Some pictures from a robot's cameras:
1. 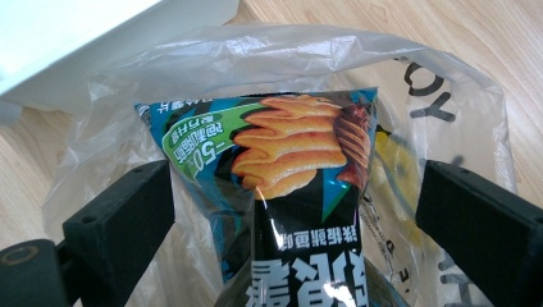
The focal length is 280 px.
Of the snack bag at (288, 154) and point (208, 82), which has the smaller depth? The snack bag at (288, 154).
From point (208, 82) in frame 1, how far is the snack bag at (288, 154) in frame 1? Roughly 7.6cm in a straight line.
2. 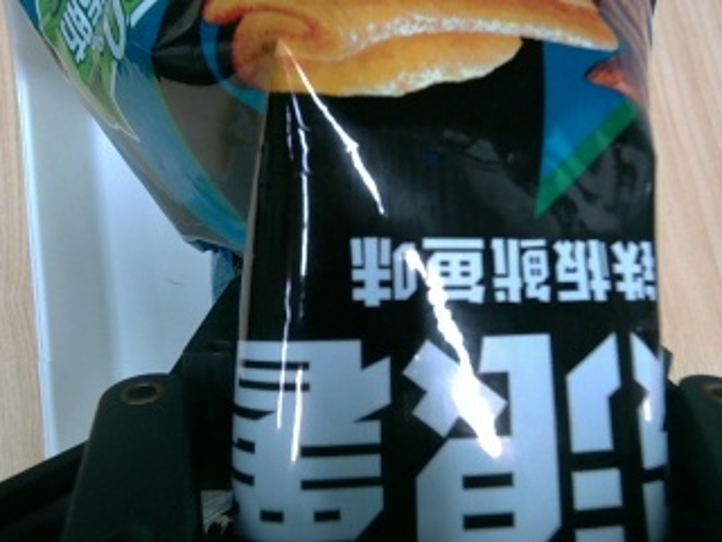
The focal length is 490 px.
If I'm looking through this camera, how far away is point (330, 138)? Its depth is about 6.0cm.
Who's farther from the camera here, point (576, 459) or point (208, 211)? Point (208, 211), by depth.
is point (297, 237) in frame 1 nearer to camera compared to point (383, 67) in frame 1 yes
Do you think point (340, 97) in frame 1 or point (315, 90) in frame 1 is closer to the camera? Pretty sure it's point (340, 97) in frame 1.
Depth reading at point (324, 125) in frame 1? It's roughly 14.5cm from the lens.
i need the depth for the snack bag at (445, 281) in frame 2 About 6.1cm from the camera.
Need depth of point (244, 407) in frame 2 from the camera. Roughly 6.1cm from the viewpoint.
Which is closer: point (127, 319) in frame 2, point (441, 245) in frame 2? Point (441, 245) in frame 2 is in front.
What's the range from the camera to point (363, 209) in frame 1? 21.6cm, roughly.
